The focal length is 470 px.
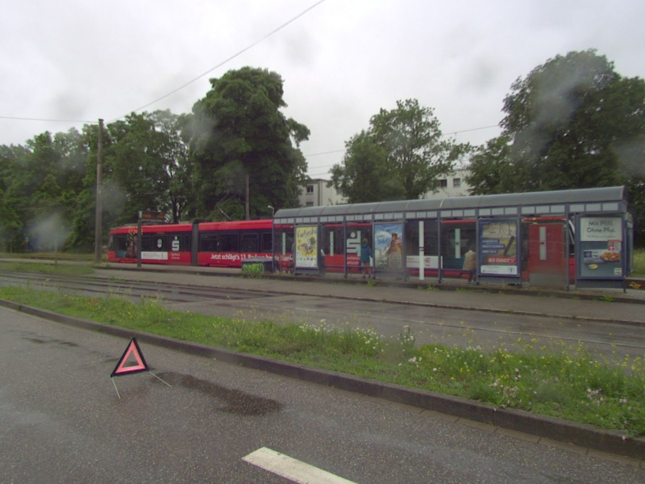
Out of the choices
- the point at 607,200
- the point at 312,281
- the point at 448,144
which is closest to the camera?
the point at 607,200

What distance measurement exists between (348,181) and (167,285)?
37.5m

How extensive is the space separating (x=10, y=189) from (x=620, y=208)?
75.7 m

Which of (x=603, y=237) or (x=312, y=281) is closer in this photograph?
(x=603, y=237)

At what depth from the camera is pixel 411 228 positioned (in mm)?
17791

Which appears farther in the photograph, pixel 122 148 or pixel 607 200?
pixel 122 148

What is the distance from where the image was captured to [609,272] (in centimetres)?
1472

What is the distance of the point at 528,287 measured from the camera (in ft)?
51.3

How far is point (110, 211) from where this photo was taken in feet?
171

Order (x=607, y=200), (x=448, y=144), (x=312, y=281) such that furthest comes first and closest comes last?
(x=448, y=144) → (x=312, y=281) → (x=607, y=200)

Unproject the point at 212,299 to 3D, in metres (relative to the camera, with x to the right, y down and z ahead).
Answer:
(-3.38, 1.73, 14.16)

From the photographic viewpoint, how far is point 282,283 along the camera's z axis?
2037cm

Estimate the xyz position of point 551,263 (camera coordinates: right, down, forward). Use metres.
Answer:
(6.96, 0.62, 15.29)

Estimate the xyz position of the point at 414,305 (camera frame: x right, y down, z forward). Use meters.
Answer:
(2.60, 1.77, 13.96)

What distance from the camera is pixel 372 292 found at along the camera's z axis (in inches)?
642

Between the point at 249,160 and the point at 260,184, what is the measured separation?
2.69 meters

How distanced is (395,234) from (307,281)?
4.33m

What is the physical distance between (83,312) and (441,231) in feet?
40.1

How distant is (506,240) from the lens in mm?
15869

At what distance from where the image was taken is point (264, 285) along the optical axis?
761 inches

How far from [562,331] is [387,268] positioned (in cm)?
597

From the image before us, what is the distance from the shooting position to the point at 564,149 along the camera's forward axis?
1653 inches

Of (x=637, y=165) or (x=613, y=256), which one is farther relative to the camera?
(x=637, y=165)
